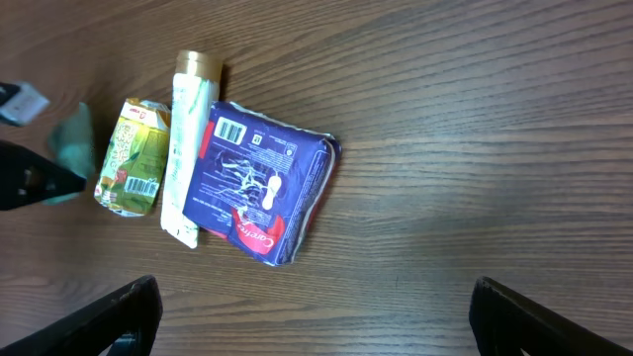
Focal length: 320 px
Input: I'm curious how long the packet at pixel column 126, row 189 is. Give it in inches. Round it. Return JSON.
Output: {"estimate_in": 5}
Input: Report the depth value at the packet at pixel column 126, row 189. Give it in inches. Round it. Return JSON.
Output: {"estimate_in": 14}
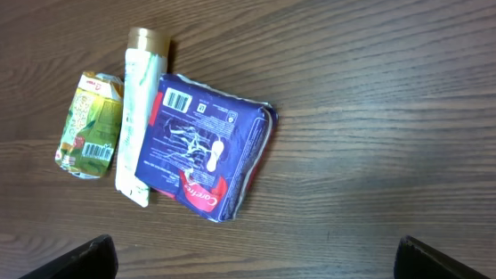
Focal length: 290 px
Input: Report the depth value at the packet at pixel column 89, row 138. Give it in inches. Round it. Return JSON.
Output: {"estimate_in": 14}
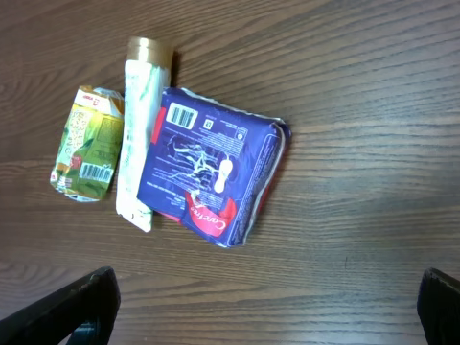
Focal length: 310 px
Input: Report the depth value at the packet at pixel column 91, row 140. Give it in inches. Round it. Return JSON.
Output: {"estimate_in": 14}
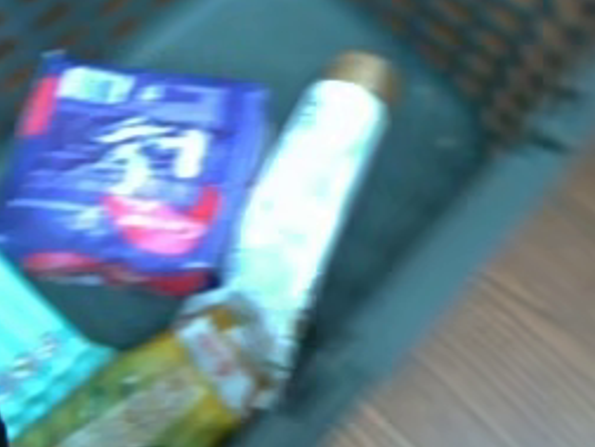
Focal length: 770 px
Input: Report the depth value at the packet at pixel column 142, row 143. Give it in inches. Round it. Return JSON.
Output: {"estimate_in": 16}
